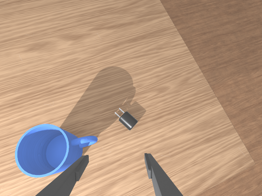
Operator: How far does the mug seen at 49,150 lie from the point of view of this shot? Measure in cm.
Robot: It's roughly 32.8 cm from the lens.
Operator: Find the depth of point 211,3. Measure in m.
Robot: The depth is 1.683 m.
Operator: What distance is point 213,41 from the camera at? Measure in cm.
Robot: Somewhere near 152.8 cm.
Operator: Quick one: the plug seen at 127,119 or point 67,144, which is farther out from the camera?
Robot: The plug seen at 127,119, I'd say.
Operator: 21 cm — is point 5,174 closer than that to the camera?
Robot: no
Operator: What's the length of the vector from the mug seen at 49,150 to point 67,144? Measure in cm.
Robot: I'd say 11.7 cm.
